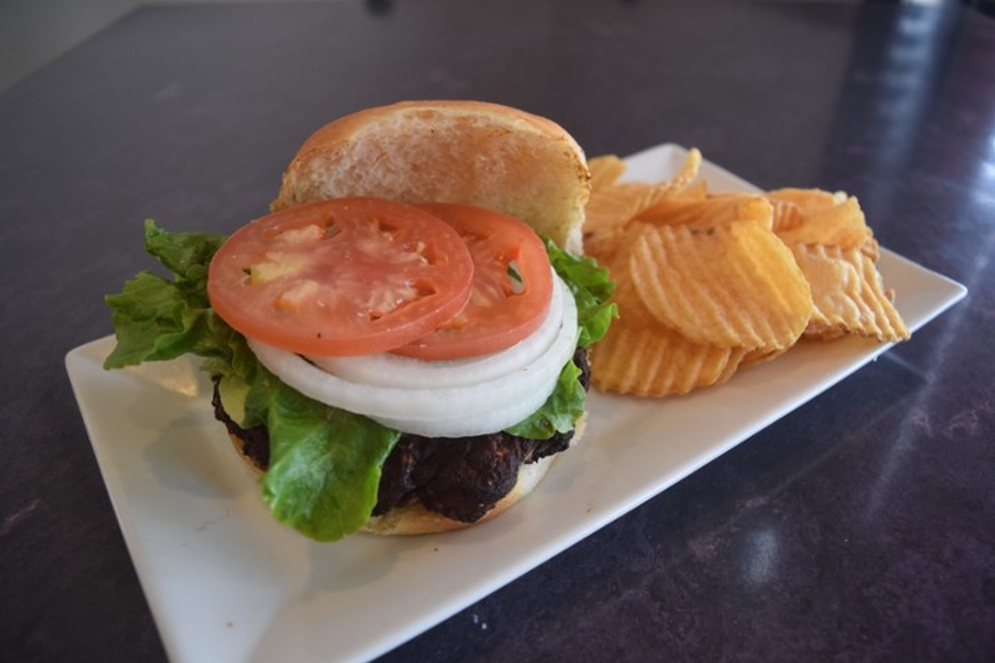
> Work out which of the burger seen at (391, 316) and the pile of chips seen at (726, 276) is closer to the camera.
the burger
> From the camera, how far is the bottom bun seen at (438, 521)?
roughly 14.5 inches
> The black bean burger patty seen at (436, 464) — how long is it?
roughly 3.9 inches
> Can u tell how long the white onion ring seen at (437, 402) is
roughly 3.4 inches
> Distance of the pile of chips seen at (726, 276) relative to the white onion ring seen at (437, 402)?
roughly 5.6 inches
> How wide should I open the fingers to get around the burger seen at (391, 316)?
roughly 5.1 inches
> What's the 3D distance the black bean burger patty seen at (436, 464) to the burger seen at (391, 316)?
roughly 2.0 inches
